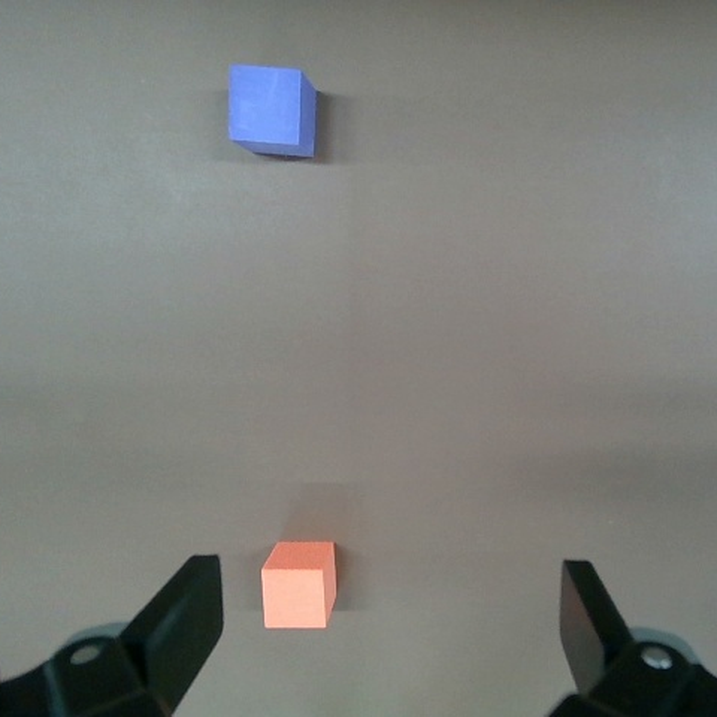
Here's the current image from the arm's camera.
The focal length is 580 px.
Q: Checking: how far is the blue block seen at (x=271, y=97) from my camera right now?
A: I'd estimate 47.9 cm.
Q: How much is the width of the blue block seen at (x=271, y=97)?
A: Roughly 7.1 cm.
